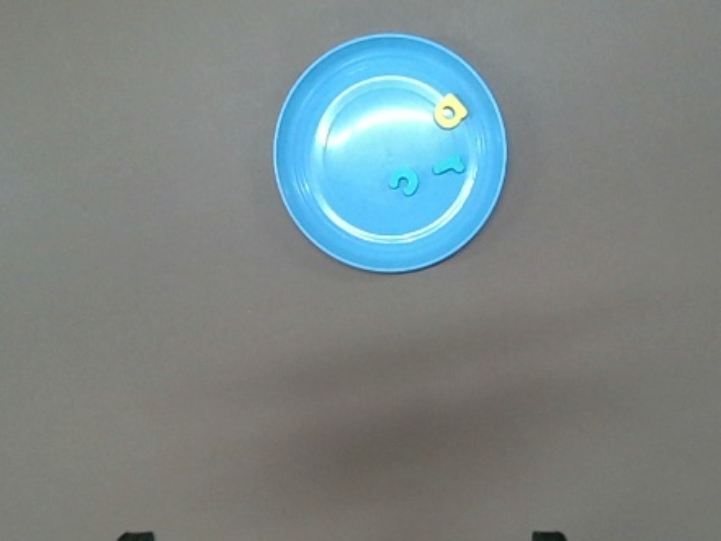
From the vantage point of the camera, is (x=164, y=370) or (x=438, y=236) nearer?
(x=438, y=236)

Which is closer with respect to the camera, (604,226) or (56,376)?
(604,226)

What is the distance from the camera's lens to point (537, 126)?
0.55 meters

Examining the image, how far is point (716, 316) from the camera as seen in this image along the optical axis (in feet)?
1.85

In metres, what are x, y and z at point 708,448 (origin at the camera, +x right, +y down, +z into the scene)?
(0.332, 0.170, 0.579)

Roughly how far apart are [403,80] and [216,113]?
166 millimetres

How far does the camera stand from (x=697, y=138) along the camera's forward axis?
0.55m

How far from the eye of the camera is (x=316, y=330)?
58.8cm

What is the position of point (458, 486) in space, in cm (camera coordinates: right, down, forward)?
(9.5, 20.9, 59.8)

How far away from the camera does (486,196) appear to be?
547 mm

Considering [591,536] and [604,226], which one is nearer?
[604,226]

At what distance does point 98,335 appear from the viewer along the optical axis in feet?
1.98

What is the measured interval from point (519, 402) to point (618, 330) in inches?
4.45

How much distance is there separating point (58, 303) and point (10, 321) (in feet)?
0.17

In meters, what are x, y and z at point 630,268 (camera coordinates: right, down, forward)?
(0.244, -0.001, 0.563)

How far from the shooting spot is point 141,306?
596mm

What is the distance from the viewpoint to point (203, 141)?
22.59 inches

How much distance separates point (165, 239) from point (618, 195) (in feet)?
1.34

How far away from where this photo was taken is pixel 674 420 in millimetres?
578

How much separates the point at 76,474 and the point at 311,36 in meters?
0.47

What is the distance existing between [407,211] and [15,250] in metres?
0.36
